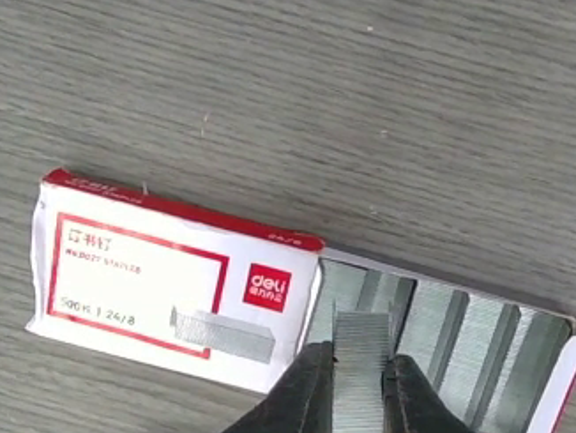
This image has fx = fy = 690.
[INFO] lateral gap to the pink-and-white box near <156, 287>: 48 mm to the left
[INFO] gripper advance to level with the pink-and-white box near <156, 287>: 24 mm
